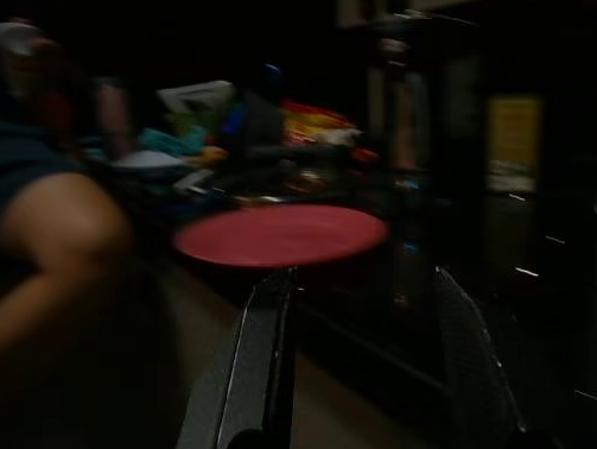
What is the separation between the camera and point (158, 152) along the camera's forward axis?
3.762 feet

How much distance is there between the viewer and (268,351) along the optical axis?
3.11 inches

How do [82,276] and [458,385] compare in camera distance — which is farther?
[82,276]

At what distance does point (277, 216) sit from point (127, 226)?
0.237 metres

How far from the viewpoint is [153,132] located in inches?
45.30

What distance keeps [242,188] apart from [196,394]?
717mm

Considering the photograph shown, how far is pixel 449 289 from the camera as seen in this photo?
0.097 m

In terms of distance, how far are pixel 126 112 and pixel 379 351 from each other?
1071 millimetres

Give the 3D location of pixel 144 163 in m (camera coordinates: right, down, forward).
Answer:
(-0.345, -0.139, 1.100)

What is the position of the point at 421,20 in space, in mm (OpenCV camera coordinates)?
(157, -259, 595)

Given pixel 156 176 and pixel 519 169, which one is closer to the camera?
pixel 519 169

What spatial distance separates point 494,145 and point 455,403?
679mm

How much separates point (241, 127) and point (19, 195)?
16.15 inches

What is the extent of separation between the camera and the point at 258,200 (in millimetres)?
709

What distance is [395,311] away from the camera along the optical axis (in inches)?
13.75

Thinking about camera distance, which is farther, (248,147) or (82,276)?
(248,147)

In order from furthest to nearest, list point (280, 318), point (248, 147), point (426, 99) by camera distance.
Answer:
1. point (248, 147)
2. point (426, 99)
3. point (280, 318)

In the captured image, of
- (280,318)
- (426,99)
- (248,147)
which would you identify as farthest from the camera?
(248,147)

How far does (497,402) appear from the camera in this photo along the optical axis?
0.072m

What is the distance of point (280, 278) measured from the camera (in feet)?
0.309

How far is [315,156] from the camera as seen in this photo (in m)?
0.828

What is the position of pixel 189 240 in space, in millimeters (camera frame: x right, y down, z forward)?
(-112, 16, 505)
